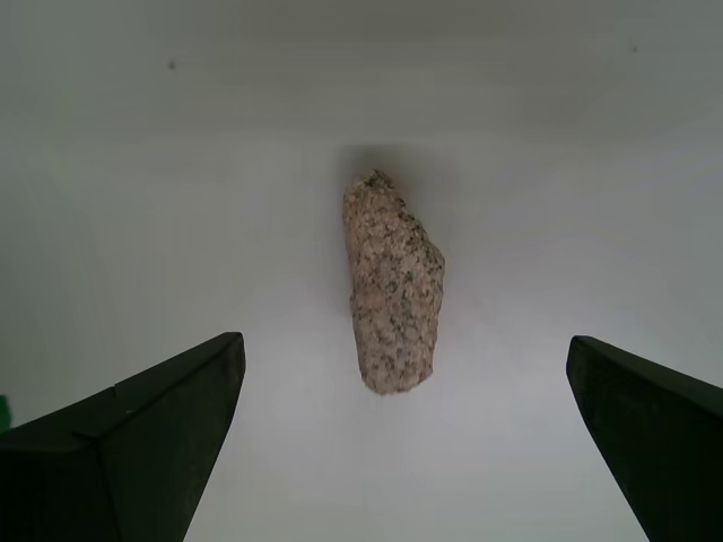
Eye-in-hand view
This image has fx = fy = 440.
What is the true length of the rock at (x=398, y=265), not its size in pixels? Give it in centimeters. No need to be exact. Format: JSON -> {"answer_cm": 7}
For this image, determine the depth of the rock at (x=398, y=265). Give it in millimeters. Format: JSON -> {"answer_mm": 132}
